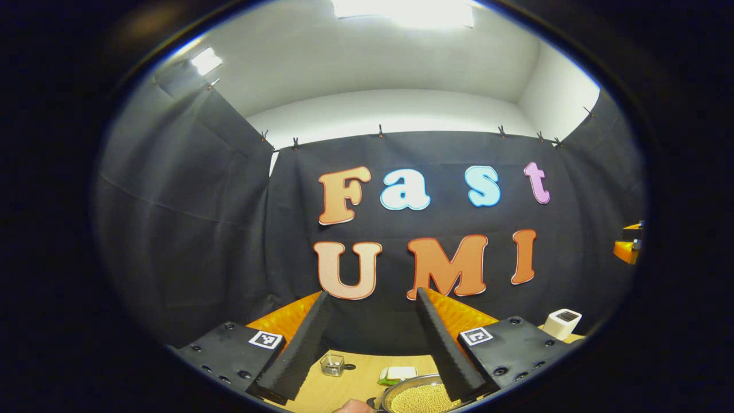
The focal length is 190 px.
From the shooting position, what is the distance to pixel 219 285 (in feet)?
1.470

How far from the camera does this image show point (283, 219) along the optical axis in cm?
74.8

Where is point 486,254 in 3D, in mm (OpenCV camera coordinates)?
(440, 195, 547)

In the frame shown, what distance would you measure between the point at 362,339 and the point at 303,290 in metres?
0.362

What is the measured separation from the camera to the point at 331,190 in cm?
75.1

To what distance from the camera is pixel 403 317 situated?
1.921 ft

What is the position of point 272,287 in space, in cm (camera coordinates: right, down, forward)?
(-43.3, 41.4, 69.7)

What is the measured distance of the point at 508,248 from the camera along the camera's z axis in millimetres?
532

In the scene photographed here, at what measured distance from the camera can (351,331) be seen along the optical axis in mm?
582

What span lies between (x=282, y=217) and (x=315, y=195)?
18.9cm

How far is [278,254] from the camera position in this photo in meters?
0.730

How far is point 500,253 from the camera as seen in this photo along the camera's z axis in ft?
1.765

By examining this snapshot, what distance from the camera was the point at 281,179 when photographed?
77.4cm

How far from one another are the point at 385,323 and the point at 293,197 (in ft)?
2.338

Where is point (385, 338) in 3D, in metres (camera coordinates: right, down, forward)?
(0.078, 0.600, 0.563)

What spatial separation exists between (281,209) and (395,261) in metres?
0.539
